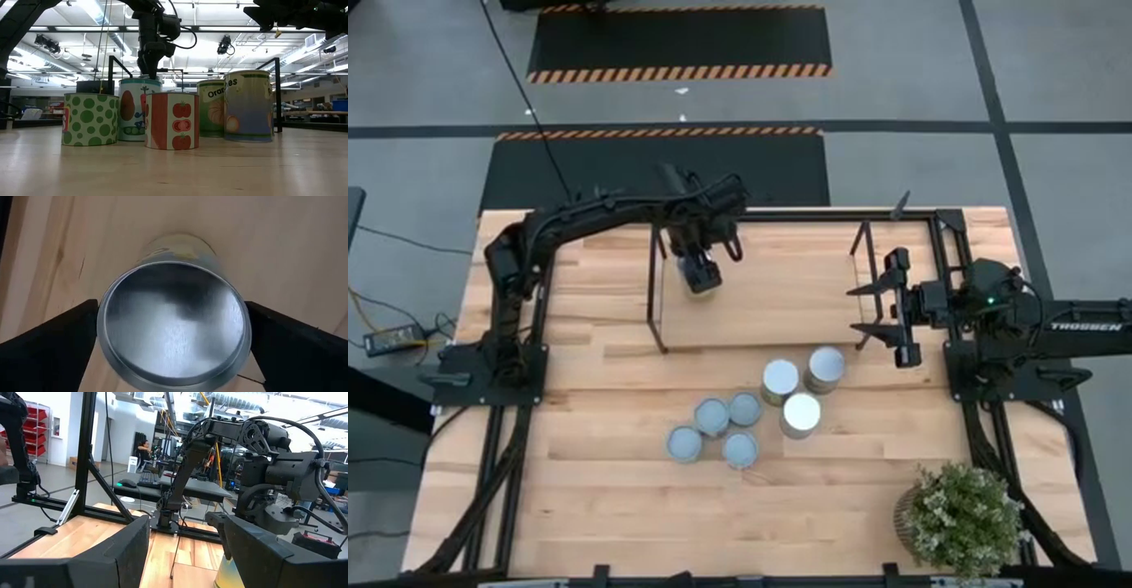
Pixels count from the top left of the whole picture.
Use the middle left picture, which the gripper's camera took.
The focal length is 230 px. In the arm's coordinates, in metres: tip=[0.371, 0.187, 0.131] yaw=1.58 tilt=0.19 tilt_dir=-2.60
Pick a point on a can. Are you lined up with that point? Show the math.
Can: pixel (173, 325)
Going straight down, the gripper lands at: (175, 313)
Gap right in the picture ~ 0.000 m
Gap up in the picture ~ -0.002 m
Picture right, in the arm's axes = (cos(yaw), sin(yaw)) = (cos(1.58), sin(1.58)) = (-0.009, 1.000)
Picture up, in the arm's axes = (-sin(yaw), cos(yaw)) = (-1.000, -0.009)
Move = gap right * picture right + gap up * picture up = 0.000 * (-0.009, 1.000) + (-0.002) * (-1.000, -0.009) = (0.002, 0.000) m
New position = tip + move = (0.371, 0.187) + (0.002, 0.000) = (0.373, 0.187) m
Length of the move = sqrt(0.002**2 + 0.000**2) = 0.002 m
Lined up (within 0.02 m)? 0.002 < 0.02, so yes
